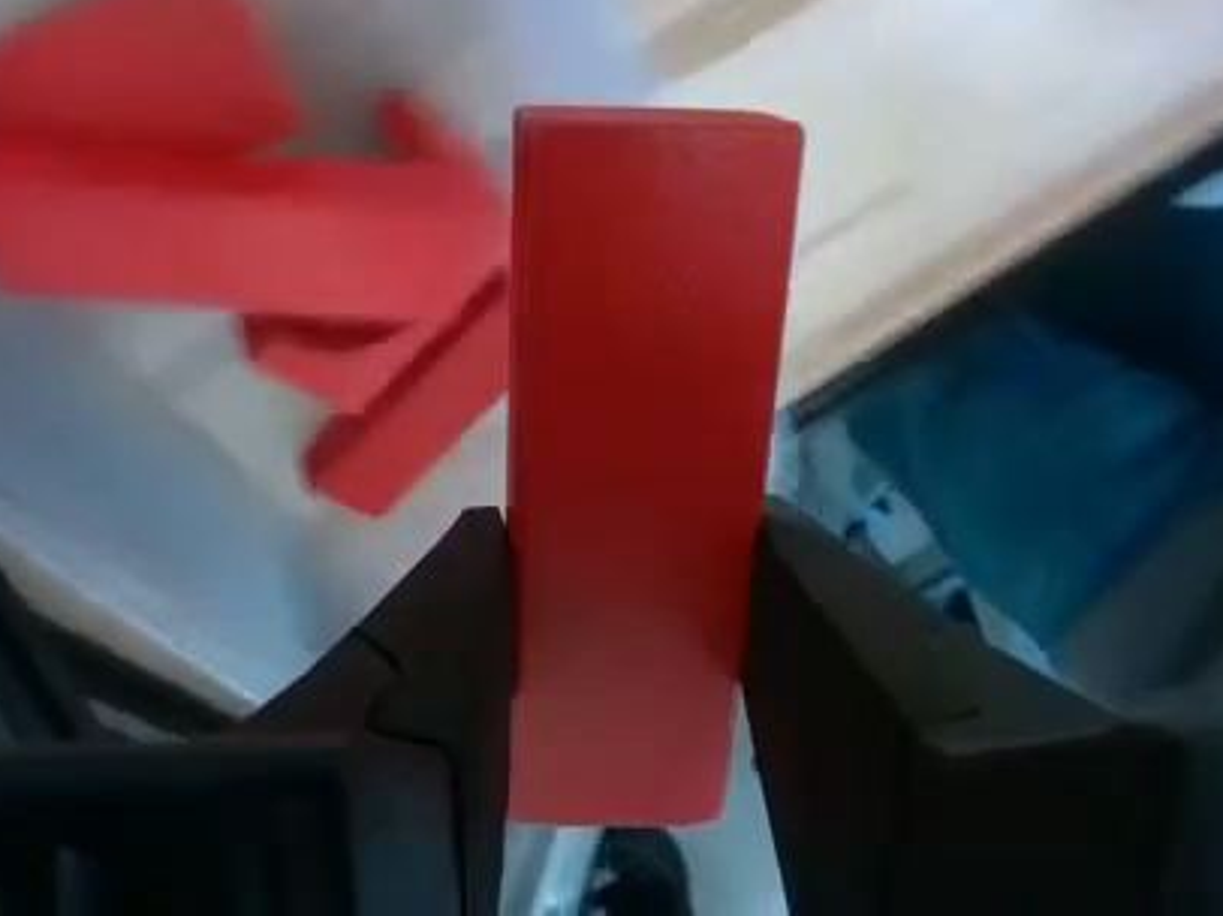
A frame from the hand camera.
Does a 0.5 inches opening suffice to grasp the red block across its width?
no
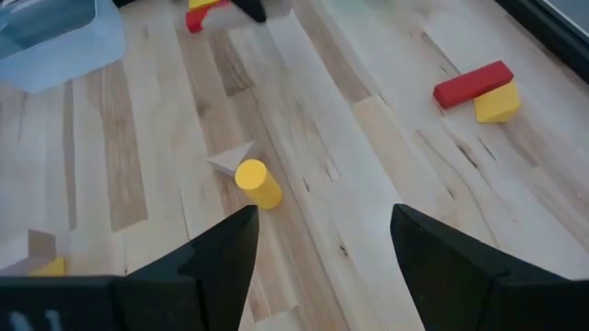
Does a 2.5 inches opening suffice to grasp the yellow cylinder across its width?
yes
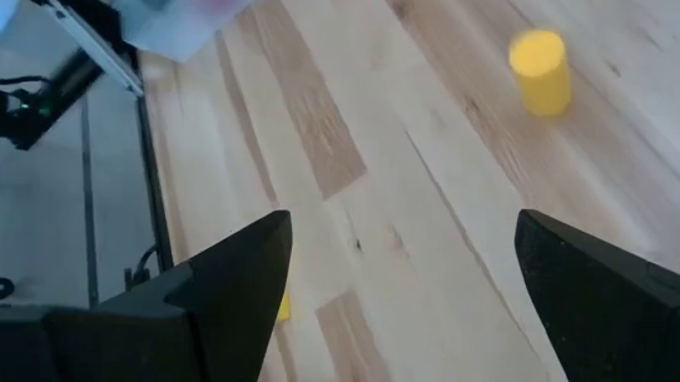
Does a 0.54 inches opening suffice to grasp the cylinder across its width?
no
